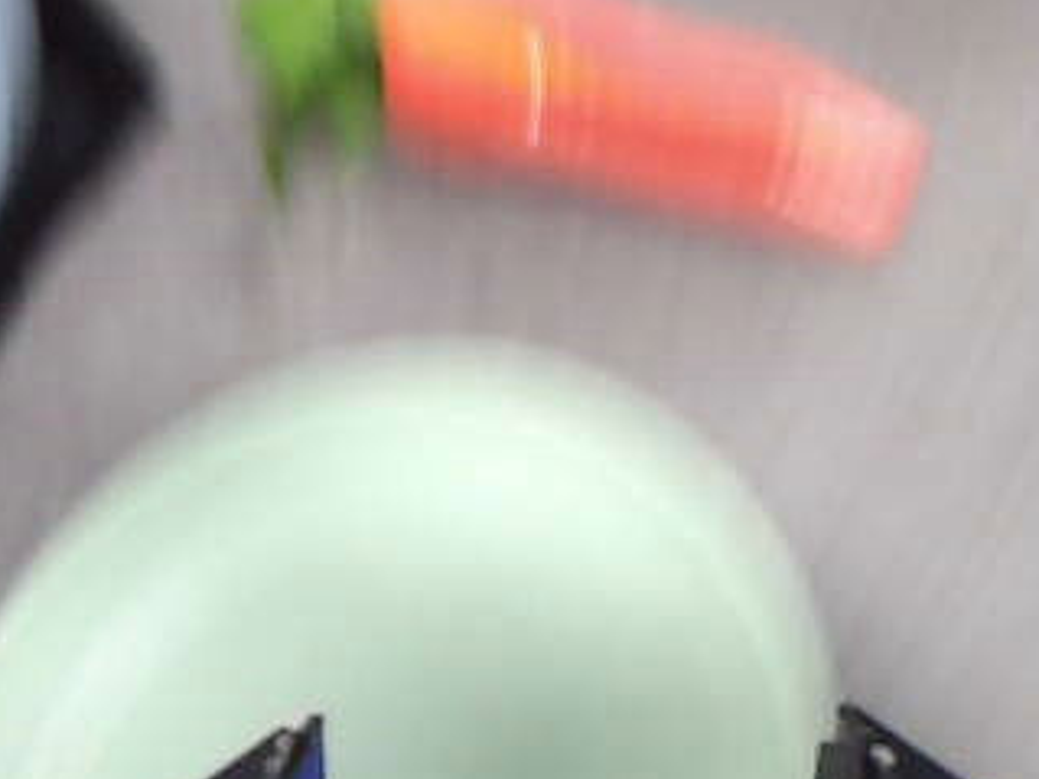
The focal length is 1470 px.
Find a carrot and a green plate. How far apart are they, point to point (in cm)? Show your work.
Carrot: pixel (447, 44), depth ≈ 36.2 cm
Green plate: pixel (470, 555), depth ≈ 34.2 cm
Gap in the image plane ≈ 12.4 cm
Depth gap = 36.2 − 34.2 = 2.0 cm
Distance = √(gap in the image plane² + depth gap²) = √(12.4² + 2.0²) = 12.6 cm
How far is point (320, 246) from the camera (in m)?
0.398
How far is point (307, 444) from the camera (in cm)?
34.4
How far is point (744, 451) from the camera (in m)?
0.336
